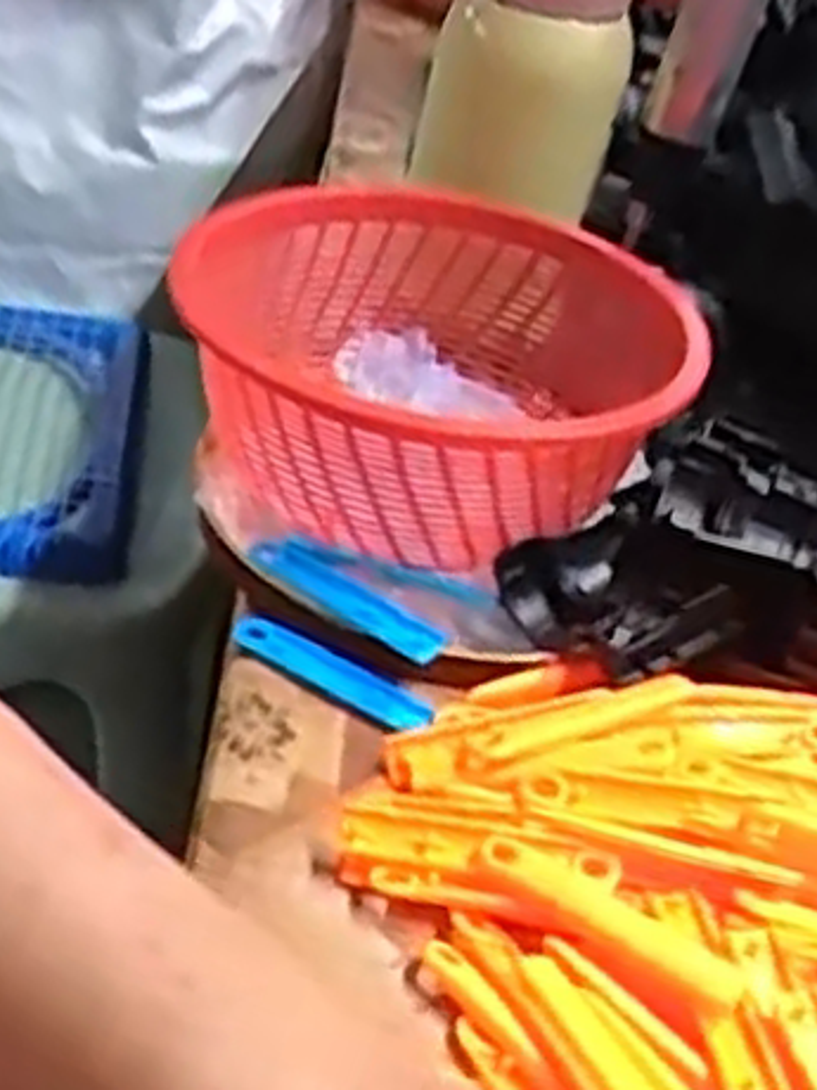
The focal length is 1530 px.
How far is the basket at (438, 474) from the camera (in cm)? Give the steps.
Edge pixels: (199, 376), (708, 376)
Actual span ~ 18.3 cm
Span in the image = 708 - 199 = 509 px
Distance from the camera = focal length * actual span / span in the image = 1530 * 18.3 / 509 = 55.0 cm
